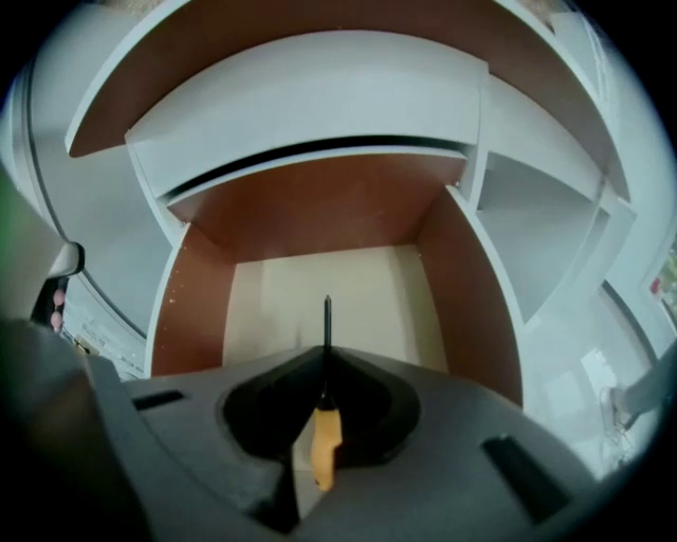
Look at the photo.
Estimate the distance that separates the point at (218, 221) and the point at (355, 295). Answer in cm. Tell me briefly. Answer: Close to 18.2 cm.
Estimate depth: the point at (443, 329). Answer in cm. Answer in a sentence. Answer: The depth is 15.5 cm.
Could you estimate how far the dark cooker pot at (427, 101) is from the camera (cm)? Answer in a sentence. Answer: I can't see the dark cooker pot here.
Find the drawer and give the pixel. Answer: (191, 306)
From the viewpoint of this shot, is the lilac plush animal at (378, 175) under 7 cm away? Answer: No lilac plush animal in view, so I can't say.
